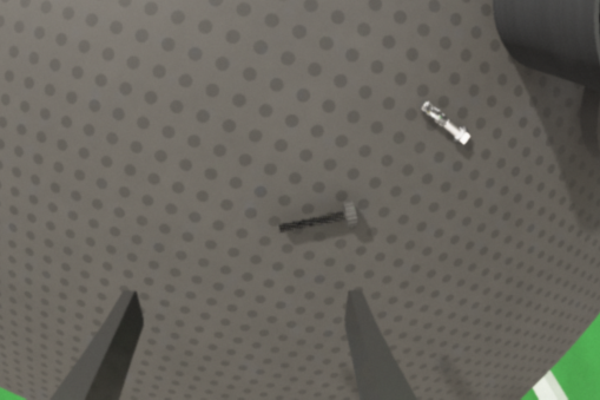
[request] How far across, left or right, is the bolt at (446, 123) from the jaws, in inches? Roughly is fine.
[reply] Right by 4 in
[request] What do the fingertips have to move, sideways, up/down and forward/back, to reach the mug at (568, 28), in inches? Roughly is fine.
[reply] Right by 5 in, up by 4 in, forward by 1 in
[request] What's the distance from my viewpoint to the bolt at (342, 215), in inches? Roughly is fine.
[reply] Approx. 8 in
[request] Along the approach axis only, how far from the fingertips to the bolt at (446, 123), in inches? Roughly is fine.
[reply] Approx. 4 in
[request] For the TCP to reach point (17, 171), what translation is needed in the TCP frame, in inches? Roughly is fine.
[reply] Left by 6 in, up by 0 in, forward by 4 in
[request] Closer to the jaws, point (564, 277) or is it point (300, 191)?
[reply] Point (300, 191)
